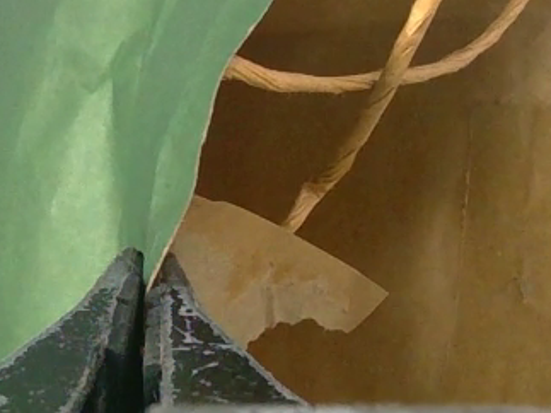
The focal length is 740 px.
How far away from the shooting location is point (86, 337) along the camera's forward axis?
97mm

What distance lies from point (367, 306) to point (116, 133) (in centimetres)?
8.0

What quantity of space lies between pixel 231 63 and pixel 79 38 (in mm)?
74

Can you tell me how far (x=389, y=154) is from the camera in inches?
9.96

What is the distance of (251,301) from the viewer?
0.174 m

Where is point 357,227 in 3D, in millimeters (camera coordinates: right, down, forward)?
(27, 7, 258)

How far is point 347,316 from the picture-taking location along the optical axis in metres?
0.195

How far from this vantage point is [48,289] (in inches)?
6.74

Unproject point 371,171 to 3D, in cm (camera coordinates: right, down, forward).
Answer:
(3.1, -1.2, 25.4)

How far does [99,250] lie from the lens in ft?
0.529

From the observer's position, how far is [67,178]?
17.7cm

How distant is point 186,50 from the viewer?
0.144m

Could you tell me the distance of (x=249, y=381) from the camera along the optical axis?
0.280 ft

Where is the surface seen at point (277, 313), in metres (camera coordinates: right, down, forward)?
(0.000, 0.026, 0.180)

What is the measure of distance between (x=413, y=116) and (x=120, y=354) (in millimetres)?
175
